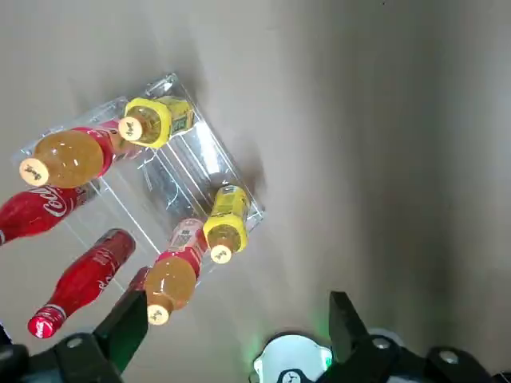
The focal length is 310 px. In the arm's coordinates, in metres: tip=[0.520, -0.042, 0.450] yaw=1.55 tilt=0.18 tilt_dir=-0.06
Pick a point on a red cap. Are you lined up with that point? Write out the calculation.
Red cap: pixel (49, 318)
Going straight down, the gripper lands at: (257, 150)
Gap right in the image ~ -0.211 m
Gap up in the image ~ -0.119 m
Image right, in the arm's axes = (cos(yaw), sin(yaw)) = (cos(1.55), sin(1.55)) = (0.021, 1.000)
Image up, in the arm's axes = (-sin(yaw), cos(yaw)) = (-1.000, 0.021)
Move = gap right * image right + gap up * image up = -0.211 * (0.021, 1.000) + (-0.119) * (-1.000, 0.021) = (0.115, -0.213) m
Goal = tip + move = (0.520, -0.042) + (0.115, -0.213) = (0.635, -0.255) m
Distance to move = sqrt(0.115**2 + (-0.213)**2) = 0.242 m
Lined up (within 0.02 m)? 0.242 >= 0.02, so no
